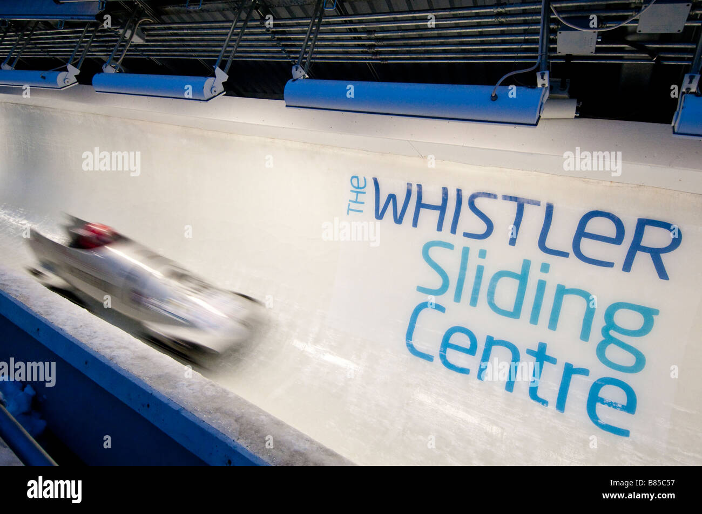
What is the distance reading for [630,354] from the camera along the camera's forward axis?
2709 mm

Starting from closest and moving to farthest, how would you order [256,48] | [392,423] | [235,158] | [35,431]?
1. [35,431]
2. [392,423]
3. [256,48]
4. [235,158]

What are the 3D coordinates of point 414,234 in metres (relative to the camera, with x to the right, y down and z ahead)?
(0.57, -0.20, 3.57)

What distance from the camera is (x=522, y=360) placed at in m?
3.02

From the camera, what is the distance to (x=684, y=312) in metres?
2.61

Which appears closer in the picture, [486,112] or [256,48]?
[486,112]

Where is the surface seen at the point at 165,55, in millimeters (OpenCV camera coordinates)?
(-2103, -2290, 4574)

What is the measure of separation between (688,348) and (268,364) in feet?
9.94

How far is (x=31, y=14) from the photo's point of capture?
12.4 feet

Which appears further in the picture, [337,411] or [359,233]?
[359,233]

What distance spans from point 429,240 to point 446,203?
0.35 m

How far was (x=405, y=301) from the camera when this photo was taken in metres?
3.55

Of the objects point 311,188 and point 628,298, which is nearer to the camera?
point 628,298

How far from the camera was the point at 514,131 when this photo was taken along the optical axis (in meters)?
2.58

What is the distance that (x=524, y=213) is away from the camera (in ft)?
10.2

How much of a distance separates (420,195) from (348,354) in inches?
60.2

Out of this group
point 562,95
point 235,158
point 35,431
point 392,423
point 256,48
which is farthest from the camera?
point 235,158

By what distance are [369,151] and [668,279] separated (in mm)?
2483

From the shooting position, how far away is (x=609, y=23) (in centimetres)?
214

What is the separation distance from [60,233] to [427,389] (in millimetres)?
4588

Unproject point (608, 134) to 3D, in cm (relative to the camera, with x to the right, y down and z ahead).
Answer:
(148, -70, 231)

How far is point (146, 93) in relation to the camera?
3357 millimetres
